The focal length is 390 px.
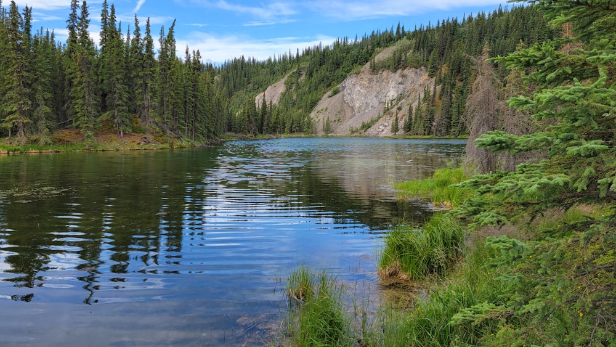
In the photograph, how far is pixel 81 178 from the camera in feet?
92.7

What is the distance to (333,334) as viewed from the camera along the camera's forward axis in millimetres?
6355

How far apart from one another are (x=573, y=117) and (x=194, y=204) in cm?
1811

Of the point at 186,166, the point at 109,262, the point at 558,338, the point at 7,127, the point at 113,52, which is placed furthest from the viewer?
the point at 113,52

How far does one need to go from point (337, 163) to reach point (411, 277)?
36.5 metres

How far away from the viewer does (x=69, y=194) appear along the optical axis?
21484 millimetres

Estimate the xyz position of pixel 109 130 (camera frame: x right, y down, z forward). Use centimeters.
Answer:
(-3671, -799, 7175)

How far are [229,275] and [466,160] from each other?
1689cm

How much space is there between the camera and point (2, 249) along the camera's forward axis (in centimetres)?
1149

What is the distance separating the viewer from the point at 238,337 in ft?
22.1

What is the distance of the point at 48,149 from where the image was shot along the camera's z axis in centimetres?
5688

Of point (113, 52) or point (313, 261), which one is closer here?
point (313, 261)

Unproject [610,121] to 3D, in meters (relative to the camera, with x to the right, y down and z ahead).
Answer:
(3.06, -0.52, 3.91)

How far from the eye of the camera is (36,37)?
65.2 metres

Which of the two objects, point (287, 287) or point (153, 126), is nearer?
point (287, 287)

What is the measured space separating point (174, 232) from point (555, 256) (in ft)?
41.4

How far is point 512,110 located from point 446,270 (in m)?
14.1

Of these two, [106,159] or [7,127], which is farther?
[7,127]

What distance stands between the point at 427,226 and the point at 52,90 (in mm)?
79478

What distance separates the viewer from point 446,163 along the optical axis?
4078 cm

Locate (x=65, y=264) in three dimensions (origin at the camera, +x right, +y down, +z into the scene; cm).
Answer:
(-648, 244, 1035)

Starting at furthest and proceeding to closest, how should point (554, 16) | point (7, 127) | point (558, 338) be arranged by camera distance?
point (7, 127), point (554, 16), point (558, 338)

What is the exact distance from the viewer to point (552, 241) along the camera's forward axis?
399cm
